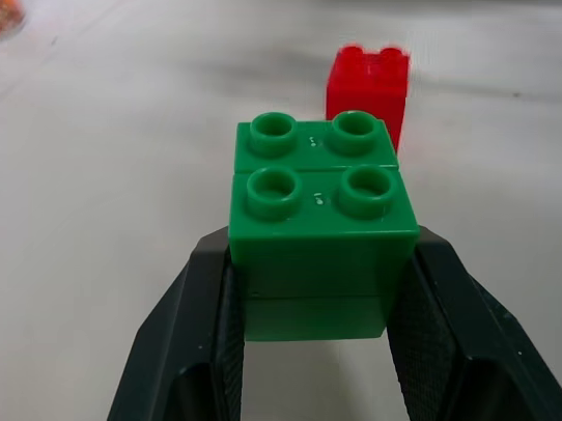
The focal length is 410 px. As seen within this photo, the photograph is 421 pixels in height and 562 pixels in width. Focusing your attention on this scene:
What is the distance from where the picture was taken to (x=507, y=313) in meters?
0.07

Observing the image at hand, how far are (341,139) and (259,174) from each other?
0.065 feet

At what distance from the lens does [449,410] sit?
64 millimetres

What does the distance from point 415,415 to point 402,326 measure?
16 millimetres

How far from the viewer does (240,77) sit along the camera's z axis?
242mm

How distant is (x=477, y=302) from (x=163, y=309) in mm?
50

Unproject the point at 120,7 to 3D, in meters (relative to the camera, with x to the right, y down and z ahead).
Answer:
(-0.134, -0.171, 0.341)

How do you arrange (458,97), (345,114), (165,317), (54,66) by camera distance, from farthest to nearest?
1. (54,66)
2. (458,97)
3. (345,114)
4. (165,317)

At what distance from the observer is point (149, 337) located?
0.06 meters

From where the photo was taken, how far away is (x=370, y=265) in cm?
7.6

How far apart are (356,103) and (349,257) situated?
0.342 feet

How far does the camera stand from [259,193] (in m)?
0.08

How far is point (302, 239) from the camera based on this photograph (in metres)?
0.07

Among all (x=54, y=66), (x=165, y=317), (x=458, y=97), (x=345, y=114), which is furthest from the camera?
(x=54, y=66)

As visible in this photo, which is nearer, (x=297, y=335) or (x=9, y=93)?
(x=297, y=335)

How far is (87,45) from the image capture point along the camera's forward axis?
297 mm

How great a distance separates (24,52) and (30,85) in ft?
0.18

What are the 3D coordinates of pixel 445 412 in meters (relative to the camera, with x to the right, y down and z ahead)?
(0.026, 0.032, 0.064)

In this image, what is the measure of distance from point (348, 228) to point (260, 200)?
0.02 meters

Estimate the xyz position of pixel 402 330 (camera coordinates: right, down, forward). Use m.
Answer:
(0.023, 0.023, 0.079)

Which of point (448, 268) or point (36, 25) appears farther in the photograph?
point (36, 25)

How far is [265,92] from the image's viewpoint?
8.99 inches

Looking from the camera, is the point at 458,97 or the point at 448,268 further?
the point at 458,97
